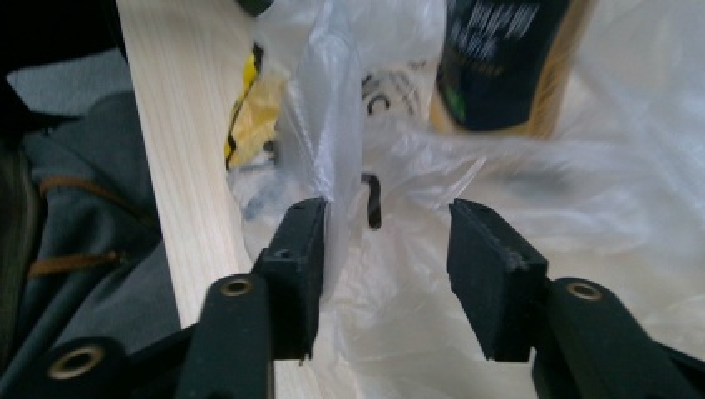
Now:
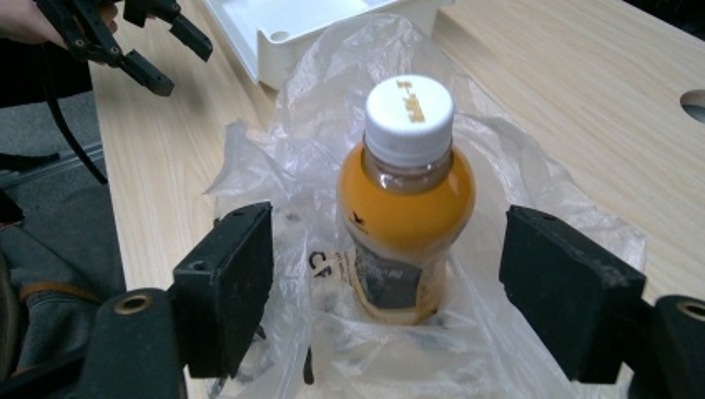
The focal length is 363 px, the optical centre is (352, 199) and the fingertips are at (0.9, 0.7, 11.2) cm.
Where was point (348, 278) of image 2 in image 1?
[418, 109]
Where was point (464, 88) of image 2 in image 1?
out of view
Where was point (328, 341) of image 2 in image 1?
[399, 164]
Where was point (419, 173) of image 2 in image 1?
out of view
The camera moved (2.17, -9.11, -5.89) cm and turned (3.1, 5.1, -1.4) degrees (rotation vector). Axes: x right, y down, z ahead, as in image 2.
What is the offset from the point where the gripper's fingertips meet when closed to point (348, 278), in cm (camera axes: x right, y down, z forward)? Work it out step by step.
Match in image 1: (418, 109)
Lens distortion: small
Corrected for the turn = (418, 109) rotated by (-3.1, -5.1, 1.4) degrees = (386, 132)
Parallax in y = 132 - 278 = -146 px
Pixels from centre = 132 - 199 = -67 px
Depth = (focal length * move down - pixels from centre * move ahead) / parallax = (363 * (-9.11) - (-67) * (-5.89)) / (-146) = (-3306.93 - 394.63) / (-146) = -3701.56 / (-146) = 25.4 cm
Right of the camera = (x - centre x) * depth / focal length = (348 - 352) * 25.4 / 363 = -0.3 cm
Down from the camera = (y - centre y) * depth / focal length = (278 - 199) * 25.4 / 363 = 5.5 cm
Offset = (right, down, depth) - fingertips = (-0.3, 5.5, 25.4) - (0.9, 0.7, 11.2) = (-1.2, 4.8, 14.2) cm
Would closing now pinch that exact spot? no
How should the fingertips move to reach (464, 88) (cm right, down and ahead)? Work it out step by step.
Match in image 1: out of view, so can't triangulate
Estimated depth: about 27.6 cm
Right of the camera = (x - centre x) * depth / focal length = (464 - 352) * 27.6 / 363 = 8.5 cm
Down from the camera = (y - centre y) * depth / focal length = (88 - 199) * 27.6 / 363 = -8.4 cm
Offset = (right, down, depth) - fingertips = (8.5, -8.4, 27.6) - (0.9, 0.7, 11.2) = (7.6, -9.1, 16.4) cm
Would closing now pinch that exact spot? no
